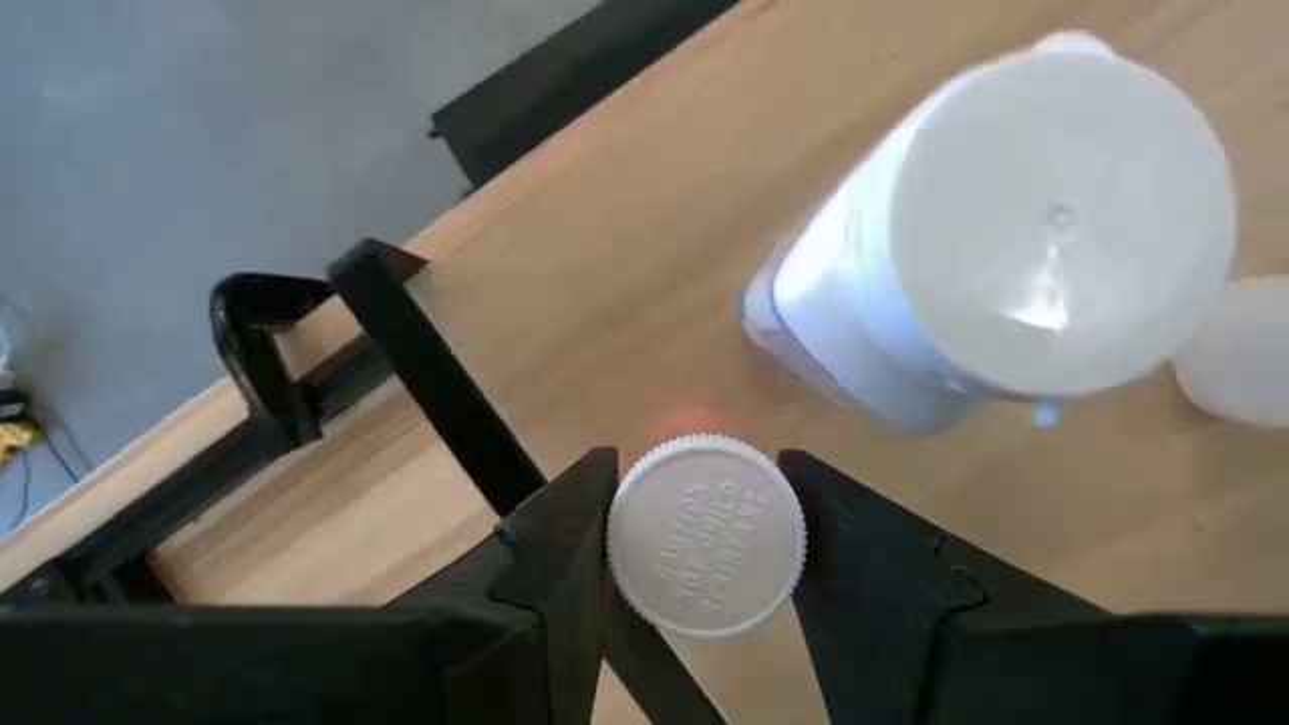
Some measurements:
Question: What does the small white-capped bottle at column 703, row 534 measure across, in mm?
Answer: About 28 millimeters.

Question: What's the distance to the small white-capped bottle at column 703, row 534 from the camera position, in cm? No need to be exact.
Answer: About 9 centimeters.

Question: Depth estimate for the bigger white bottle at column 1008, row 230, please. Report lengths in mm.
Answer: About 71 millimeters.

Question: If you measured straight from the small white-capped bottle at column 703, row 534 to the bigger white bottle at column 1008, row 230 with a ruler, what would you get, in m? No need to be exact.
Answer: About 0.05 meters.

